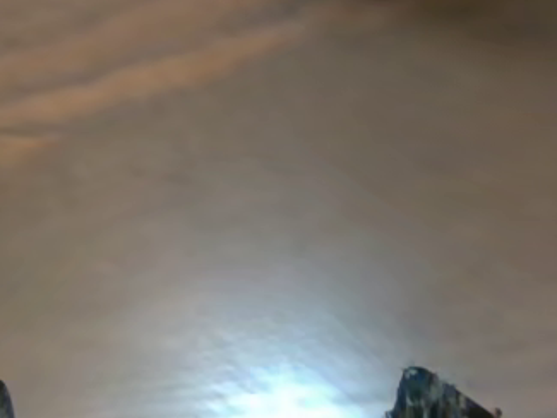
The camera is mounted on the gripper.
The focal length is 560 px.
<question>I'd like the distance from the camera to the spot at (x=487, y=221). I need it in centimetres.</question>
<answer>24.7 centimetres</answer>
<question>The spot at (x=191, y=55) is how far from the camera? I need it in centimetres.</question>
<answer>25.9 centimetres</answer>
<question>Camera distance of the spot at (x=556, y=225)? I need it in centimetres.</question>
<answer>24.4 centimetres</answer>
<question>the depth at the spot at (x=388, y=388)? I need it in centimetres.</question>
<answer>25.8 centimetres</answer>
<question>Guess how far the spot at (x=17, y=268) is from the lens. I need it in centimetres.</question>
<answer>27.9 centimetres</answer>
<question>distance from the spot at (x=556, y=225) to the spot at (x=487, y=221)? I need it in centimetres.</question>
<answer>2.5 centimetres</answer>
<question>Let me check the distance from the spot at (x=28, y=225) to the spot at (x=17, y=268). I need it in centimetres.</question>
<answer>2.5 centimetres</answer>
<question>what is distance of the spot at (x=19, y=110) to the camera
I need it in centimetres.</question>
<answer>27.2 centimetres</answer>
